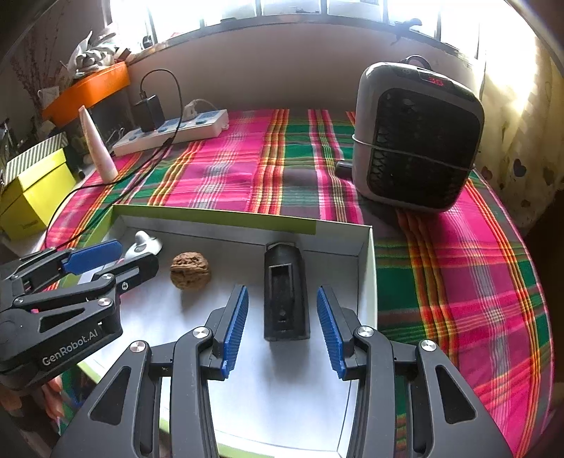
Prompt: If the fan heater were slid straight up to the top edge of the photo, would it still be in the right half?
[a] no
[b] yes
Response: [b]

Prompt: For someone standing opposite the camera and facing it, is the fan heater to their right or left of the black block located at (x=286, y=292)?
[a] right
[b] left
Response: [b]

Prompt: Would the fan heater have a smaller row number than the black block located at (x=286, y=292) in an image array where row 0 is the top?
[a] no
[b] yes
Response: [b]

